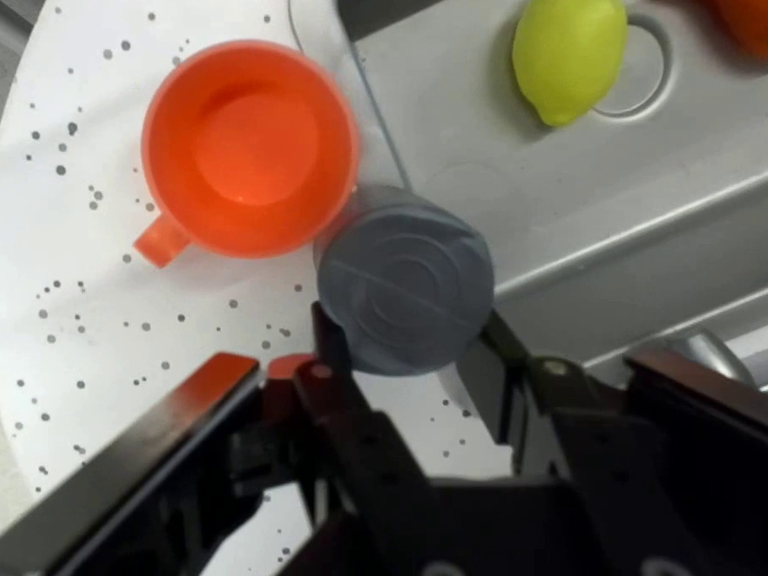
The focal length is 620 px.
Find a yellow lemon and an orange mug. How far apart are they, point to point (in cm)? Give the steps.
Yellow lemon: at (567, 49), depth ≈ 23.0 cm
Orange mug: at (249, 150), depth ≈ 19.9 cm
Offset across the image ≈ 12.3 cm
Depth offset = 23.0 − 19.9 = 3.1 cm
Straight-line distance = √(offset across the image² + depth offset²) = √(12.3² + 3.1²) = 12.7 cm
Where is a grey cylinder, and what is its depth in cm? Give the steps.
Position in the image: (411, 276)
Edges: (328, 238), (473, 339)
Apparent size = √((473 − 328)² + (339 − 238)²) = 177 px
Real size ≈ 4.2 cm
Distance = focal length × real size ÷ apparent size = 620 × 4.2 ÷ 177 = 14.7 cm
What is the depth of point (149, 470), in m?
0.095
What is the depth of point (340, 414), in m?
0.104
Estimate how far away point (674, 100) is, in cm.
26.9
